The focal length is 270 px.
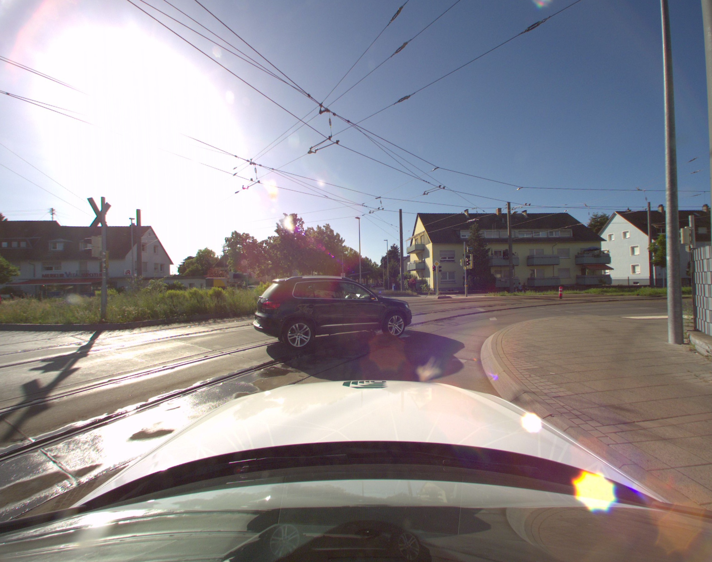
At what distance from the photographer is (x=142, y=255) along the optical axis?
127 feet

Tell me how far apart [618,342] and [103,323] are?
46.9ft

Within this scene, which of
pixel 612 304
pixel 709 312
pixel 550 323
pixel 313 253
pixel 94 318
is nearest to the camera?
pixel 709 312

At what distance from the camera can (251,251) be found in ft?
161

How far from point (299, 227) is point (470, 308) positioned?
37437mm

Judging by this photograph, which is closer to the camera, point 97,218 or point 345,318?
point 345,318

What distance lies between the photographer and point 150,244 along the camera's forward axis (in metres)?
40.6

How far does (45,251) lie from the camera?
35271 mm

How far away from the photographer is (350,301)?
6.67m

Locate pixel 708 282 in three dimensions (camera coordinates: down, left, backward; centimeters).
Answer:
(4, -419, -321)

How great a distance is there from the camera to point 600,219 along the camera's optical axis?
61326 mm

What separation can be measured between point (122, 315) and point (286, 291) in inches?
329

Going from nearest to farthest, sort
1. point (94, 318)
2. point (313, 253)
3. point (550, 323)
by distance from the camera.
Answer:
point (550, 323) < point (94, 318) < point (313, 253)

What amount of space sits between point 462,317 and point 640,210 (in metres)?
54.0

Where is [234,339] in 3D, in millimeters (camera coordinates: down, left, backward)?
(1591, 3423, -7185)

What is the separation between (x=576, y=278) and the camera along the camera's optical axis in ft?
121

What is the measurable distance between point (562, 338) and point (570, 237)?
40614mm

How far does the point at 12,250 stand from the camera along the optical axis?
35089 millimetres

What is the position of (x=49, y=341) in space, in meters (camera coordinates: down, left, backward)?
(1.62, 8.26, -7.05)

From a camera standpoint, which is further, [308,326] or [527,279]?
[527,279]

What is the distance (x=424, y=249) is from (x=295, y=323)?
34.6 meters

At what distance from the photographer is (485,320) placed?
9.74 m
